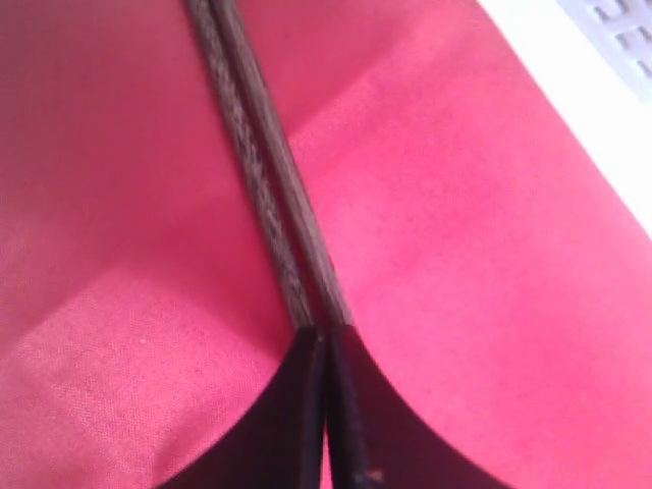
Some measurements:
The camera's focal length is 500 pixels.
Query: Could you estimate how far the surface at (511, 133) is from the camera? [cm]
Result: 12.3
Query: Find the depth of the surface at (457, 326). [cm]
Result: 12.6
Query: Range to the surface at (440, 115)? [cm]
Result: 12.2
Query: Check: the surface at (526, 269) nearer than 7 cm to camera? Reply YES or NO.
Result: NO
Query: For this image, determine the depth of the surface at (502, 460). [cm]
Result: 13.0
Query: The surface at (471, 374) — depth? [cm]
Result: 12.7
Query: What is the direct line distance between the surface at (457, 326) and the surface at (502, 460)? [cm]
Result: 3.8
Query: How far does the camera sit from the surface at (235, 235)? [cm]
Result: 11.6
